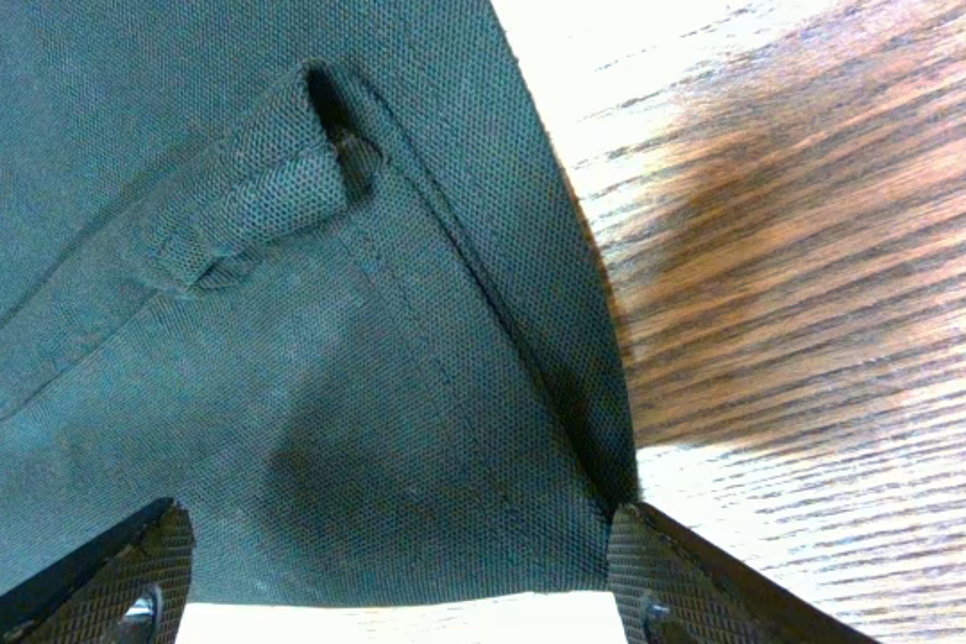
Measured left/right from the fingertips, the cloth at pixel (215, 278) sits 4.1 centimeters left.
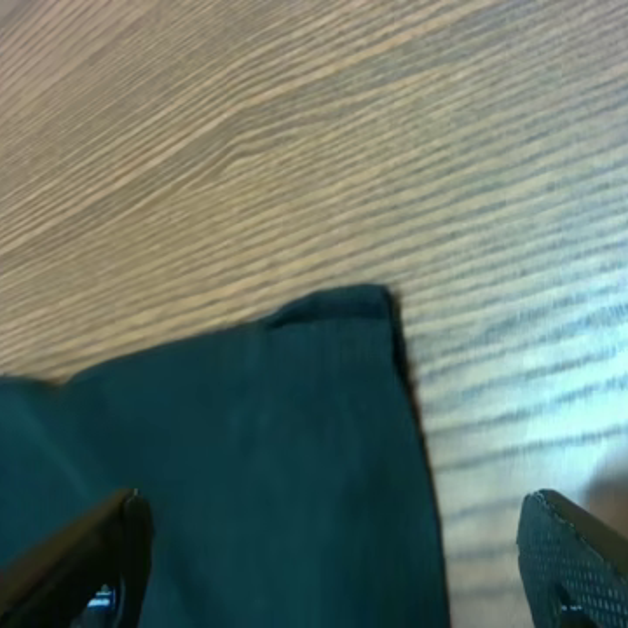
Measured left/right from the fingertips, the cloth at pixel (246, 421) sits 2.8 centimeters left.
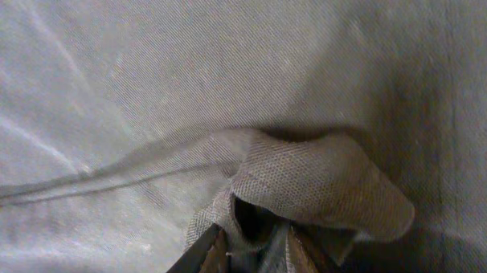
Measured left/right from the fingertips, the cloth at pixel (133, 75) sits 5.7 centimeters left.
